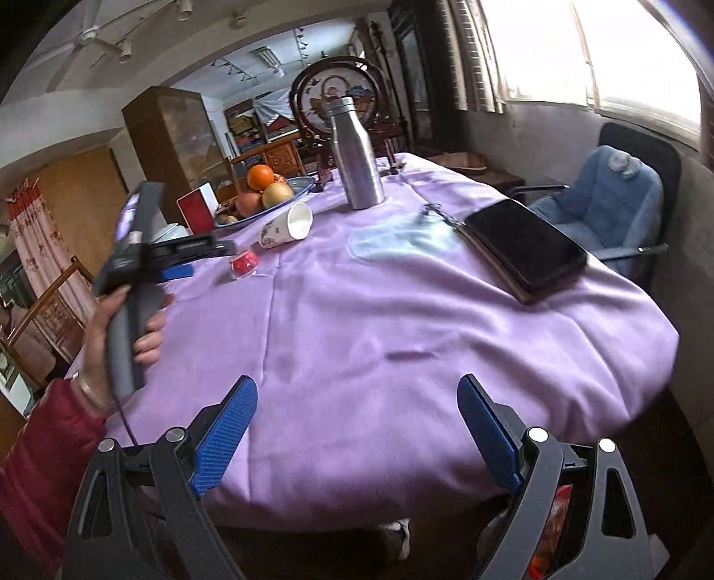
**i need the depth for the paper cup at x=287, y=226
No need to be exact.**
Looks like 42 centimetres.

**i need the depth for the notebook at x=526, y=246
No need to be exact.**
Looks like 24 centimetres.

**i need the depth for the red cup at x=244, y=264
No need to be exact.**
Looks like 40 centimetres.

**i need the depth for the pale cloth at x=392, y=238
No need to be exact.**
Looks like 36 centimetres.

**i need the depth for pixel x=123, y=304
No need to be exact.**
Looks like 18 centimetres.

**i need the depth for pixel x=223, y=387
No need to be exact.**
Looks like 22 centimetres.

